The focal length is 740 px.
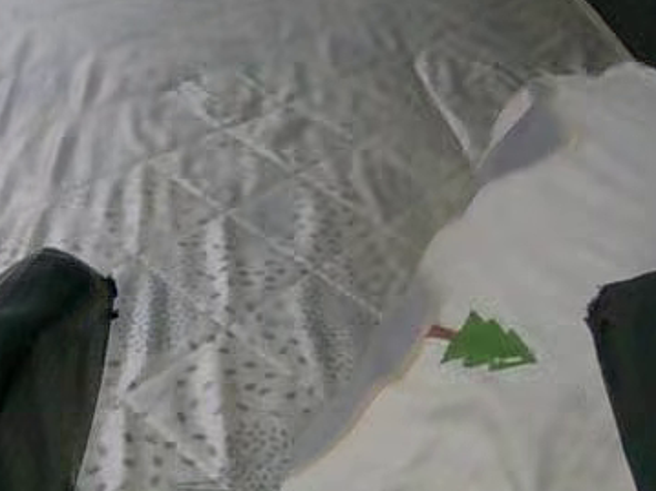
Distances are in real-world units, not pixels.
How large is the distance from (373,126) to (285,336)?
0.999 ft

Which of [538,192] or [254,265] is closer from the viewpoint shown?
[538,192]

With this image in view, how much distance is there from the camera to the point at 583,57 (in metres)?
0.968

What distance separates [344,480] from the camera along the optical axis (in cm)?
37.1

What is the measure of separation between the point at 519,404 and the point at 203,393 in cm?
22.0

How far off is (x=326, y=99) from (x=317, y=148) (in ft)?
0.297

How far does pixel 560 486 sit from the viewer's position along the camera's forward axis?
0.337 meters

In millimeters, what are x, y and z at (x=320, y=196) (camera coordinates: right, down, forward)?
(-7, -43, 670)

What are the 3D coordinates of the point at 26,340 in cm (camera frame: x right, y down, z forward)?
(-3.0, 0.9, 7.2)

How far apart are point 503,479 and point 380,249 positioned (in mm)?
312

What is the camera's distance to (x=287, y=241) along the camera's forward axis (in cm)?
61.7

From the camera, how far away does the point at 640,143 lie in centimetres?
52.6

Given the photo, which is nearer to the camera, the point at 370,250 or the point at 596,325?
the point at 596,325

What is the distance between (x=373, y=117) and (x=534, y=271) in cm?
39.0

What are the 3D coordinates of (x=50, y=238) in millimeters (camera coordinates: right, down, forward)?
(-217, -5, 570)

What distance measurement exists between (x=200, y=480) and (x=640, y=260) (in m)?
0.288

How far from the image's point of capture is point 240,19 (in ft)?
2.910

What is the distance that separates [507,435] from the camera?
0.351 m

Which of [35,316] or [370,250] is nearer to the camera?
[35,316]

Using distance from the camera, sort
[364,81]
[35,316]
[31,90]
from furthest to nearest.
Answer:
[364,81], [31,90], [35,316]

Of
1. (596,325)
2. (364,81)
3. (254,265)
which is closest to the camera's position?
(596,325)

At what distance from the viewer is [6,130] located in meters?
0.659

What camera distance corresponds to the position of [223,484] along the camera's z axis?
44.7 cm
